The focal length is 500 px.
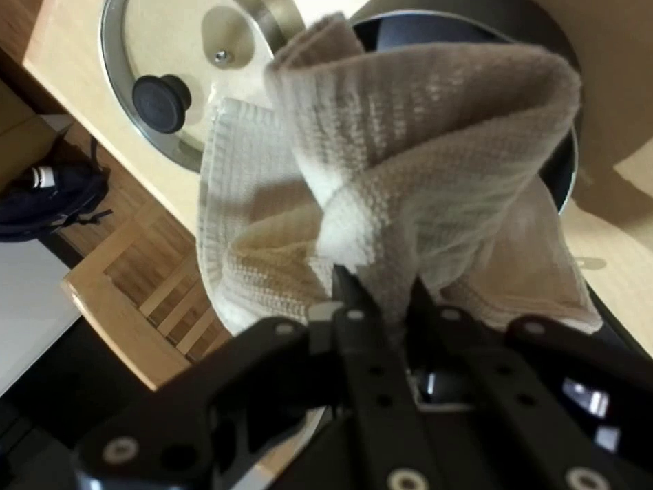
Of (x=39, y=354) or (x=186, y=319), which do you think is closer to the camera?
(x=186, y=319)

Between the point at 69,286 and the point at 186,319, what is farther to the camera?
the point at 186,319

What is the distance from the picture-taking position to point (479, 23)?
30.9 cm

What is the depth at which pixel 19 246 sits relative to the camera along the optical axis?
220.2 cm

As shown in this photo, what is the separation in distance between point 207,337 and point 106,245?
22.7 cm

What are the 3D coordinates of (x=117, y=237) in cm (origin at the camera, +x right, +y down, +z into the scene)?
(-31.9, -1.1, 74.6)

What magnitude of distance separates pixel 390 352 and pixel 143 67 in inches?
19.22

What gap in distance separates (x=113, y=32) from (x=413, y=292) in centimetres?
45.9

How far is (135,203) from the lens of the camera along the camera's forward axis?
6.474 ft

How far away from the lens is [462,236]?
0.161 m

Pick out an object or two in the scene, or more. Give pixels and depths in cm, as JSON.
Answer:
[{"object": "tan ribbed dish towel", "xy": [393, 136], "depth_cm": 14.7}]

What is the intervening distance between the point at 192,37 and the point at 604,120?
34.9 cm

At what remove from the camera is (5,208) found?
5.618 ft

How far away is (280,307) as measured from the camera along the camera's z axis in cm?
17.3

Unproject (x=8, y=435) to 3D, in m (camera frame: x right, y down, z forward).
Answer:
(-1.422, 0.854, 2.151)

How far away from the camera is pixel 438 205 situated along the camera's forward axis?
15.0cm

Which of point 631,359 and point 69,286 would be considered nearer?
point 631,359

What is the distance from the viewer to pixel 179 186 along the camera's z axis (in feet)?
1.989
